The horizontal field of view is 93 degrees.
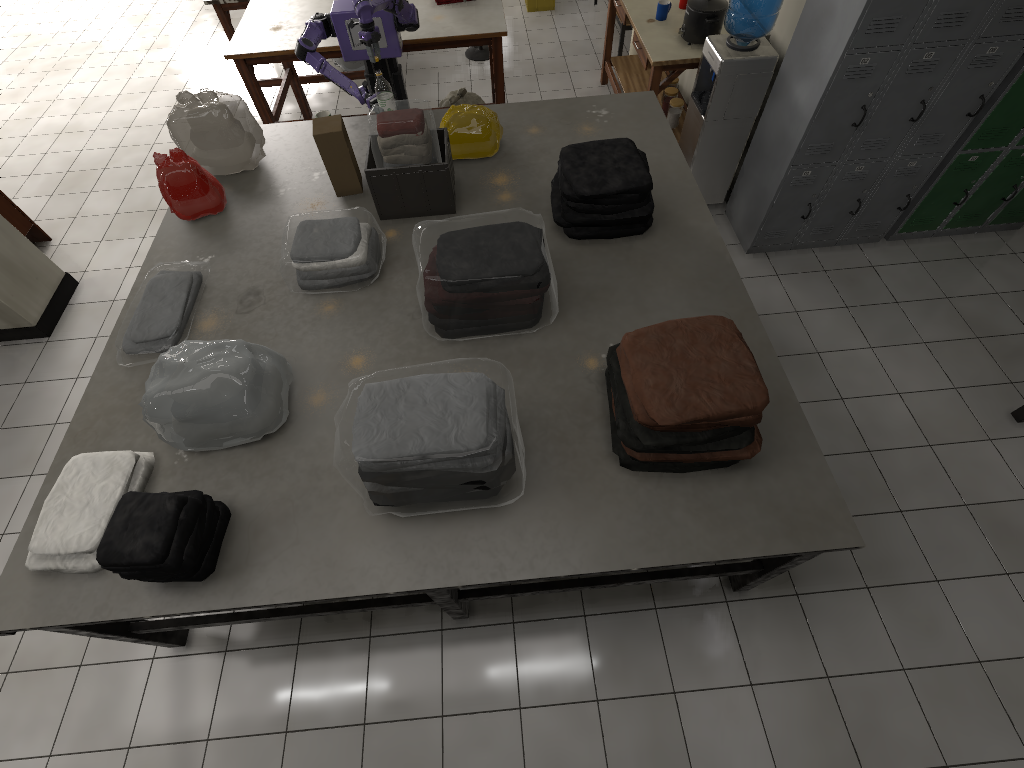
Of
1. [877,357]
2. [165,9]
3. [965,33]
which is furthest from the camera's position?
[165,9]

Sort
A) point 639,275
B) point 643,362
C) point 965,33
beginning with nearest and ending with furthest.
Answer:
point 643,362 → point 639,275 → point 965,33

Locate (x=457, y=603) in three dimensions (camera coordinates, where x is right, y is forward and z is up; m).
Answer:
(-0.202, 1.820, -0.814)

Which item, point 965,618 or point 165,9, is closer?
point 965,618

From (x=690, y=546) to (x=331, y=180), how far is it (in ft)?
7.217

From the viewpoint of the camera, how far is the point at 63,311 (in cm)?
321.9

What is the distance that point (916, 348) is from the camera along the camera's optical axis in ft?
9.185

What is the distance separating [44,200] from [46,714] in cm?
382.6

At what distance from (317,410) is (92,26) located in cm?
704.0

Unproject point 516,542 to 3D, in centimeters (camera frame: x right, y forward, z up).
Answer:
(1.4, 148.7, -48.0)

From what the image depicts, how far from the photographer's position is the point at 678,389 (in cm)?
140.6

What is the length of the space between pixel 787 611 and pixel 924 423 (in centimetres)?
130.9

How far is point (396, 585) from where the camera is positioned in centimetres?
143.4

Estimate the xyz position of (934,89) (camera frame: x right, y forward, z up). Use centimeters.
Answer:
(207.5, 241.1, 144.7)

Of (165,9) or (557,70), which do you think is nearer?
(557,70)

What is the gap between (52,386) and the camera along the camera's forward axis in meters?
2.901

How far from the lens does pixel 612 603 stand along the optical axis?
7.040 ft

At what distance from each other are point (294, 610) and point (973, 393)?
3.474 meters

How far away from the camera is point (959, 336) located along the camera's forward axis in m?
2.832

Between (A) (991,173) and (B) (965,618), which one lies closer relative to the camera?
(B) (965,618)

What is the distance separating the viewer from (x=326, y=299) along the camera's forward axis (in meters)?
2.058

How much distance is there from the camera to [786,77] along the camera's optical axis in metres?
2.648

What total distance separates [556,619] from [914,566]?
1.608 metres
